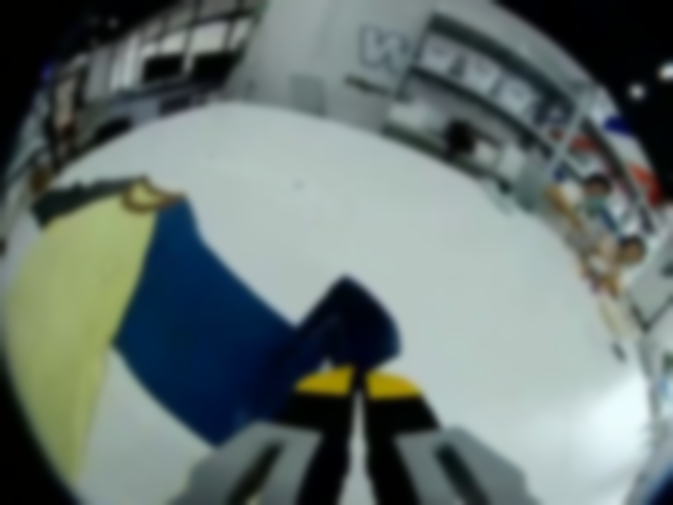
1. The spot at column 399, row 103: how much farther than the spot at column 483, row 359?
Subtracting the depth of the spot at column 483, row 359 from that of the spot at column 399, row 103 gives 133.2 cm.
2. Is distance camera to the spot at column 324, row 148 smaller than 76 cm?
Yes
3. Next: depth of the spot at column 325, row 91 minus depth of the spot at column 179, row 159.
The distance from the camera to the spot at column 325, row 91 exceeds that to the spot at column 179, row 159 by 171.0 cm.
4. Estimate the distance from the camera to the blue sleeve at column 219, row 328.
The distance between the camera and the blue sleeve at column 219, row 328 comes out to 16.7 cm.
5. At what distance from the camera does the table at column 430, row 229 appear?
The table at column 430, row 229 sits 36.7 cm from the camera.
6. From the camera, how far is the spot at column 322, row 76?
The camera is separated from the spot at column 322, row 76 by 195.6 cm.
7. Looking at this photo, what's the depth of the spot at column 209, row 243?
The estimated depth of the spot at column 209, row 243 from the camera is 23.2 cm.
